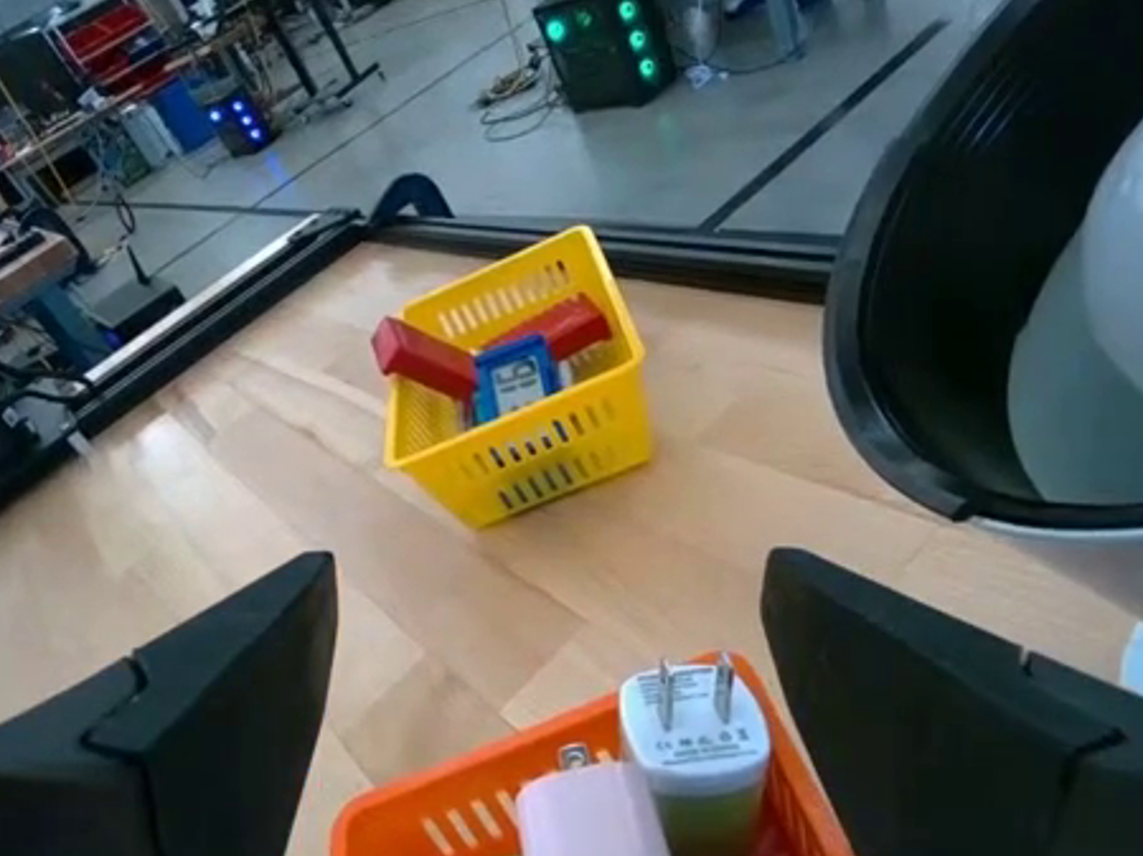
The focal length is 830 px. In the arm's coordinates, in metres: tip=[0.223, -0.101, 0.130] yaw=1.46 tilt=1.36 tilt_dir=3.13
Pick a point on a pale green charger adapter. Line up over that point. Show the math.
Pale green charger adapter: pixel (694, 740)
Where the gripper would land: below the picture
Gap right in the picture ≈ 0.000 m
Gap up in the picture ≈ 0.027 m
Picture right, in the arm's axes = (cos(yaw), sin(yaw)) = (cos(1.46), sin(1.46)) = (0.111, 0.994)
Picture up, in the arm's axes = (-sin(yaw), cos(yaw)) = (-0.994, 0.111)
Move = gap right * picture right + gap up * picture up = 0.000 * (0.111, 0.994) + 0.027 * (-0.994, 0.111) = (-0.027, 0.003) m
New position = tip + move = (0.223, -0.101) + (-0.027, 0.003) = (0.196, -0.098) m
Length of the move = sqrt((-0.027)^2 + 0.003^2) = 0.027 m
Lined up already (within 0.02 m)? 0.027 >= 0.02, so no
